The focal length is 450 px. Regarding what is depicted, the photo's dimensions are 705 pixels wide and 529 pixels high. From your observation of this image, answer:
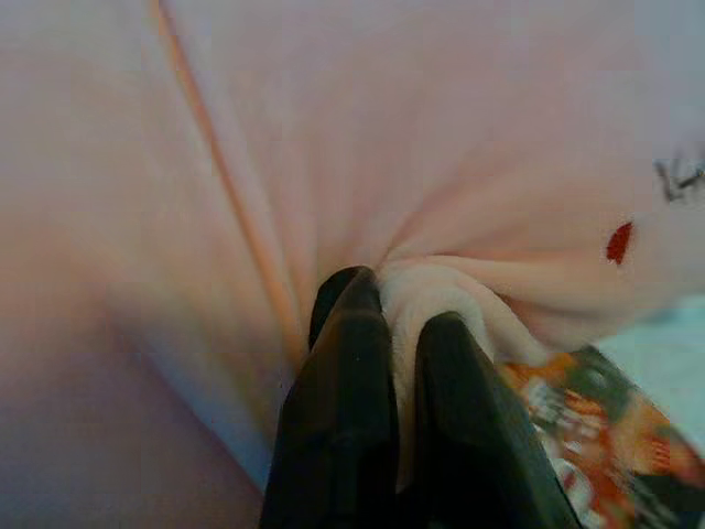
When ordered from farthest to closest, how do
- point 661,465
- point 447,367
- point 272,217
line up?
point 661,465, point 272,217, point 447,367

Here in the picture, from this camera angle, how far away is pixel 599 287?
10.9 centimetres

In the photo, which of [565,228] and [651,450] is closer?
[565,228]

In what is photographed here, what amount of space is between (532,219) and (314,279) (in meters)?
0.051

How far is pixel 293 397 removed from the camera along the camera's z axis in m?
0.068

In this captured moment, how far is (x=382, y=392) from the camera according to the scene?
0.203 ft

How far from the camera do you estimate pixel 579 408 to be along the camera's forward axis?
17.3 centimetres

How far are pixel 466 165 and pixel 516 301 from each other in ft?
0.108

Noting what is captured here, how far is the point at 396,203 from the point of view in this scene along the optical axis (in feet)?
0.332

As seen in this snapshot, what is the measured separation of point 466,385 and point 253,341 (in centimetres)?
4.0

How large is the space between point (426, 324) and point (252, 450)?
38mm

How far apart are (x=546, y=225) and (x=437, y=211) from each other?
0.025 metres

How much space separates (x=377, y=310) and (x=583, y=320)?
6.4 cm

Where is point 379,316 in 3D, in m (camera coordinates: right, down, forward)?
(0.004, 0.010, 0.076)

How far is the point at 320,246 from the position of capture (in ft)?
0.313

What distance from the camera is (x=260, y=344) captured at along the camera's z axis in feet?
0.277

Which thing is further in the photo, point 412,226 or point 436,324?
point 412,226

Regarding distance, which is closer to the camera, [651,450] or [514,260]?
[514,260]

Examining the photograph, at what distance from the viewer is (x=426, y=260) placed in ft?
0.303

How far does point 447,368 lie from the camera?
6.7 centimetres

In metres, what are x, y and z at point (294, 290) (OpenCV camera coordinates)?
(-0.012, 0.006, 0.090)

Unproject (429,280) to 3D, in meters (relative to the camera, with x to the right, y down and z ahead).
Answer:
(0.015, 0.004, 0.089)

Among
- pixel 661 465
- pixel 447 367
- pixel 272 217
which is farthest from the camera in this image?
pixel 661 465
